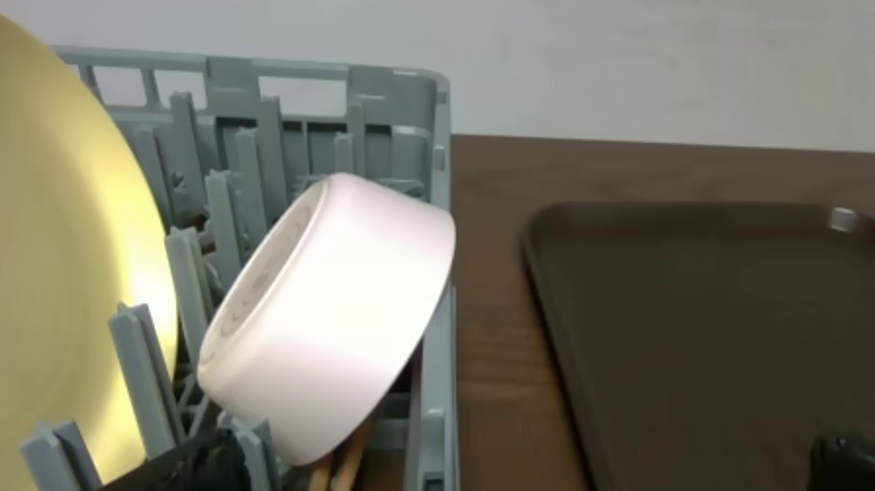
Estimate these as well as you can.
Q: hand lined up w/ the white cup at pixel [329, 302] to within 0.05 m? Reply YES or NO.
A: NO
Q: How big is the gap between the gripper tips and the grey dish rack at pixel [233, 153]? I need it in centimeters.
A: About 40.2 cm from the grey dish rack at pixel [233, 153].
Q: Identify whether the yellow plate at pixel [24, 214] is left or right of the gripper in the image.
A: It's left for the yellow plate at pixel [24, 214].
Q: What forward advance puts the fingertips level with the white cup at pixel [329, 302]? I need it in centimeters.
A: 10.7 cm more.
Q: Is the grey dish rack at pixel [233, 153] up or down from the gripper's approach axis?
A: In the gripper's own frame, pointing straight at the grey dish rack at pixel [233, 153] requires the gripper to move down.
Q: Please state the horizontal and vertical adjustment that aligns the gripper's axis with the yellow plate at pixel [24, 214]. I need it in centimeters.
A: Aligning the claw with the yellow plate at pixel [24, 214] in gripper coordinates takes 19.4 cm to the left and 2.6 cm down.
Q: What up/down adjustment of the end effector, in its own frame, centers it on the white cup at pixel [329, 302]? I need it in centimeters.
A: The gripper's vertical error to the white cup at pixel [329, 302], expressed in its own frame, is 3.7 cm down.
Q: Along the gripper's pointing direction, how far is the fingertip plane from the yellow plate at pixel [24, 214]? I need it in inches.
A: Approx. 6.1 in.
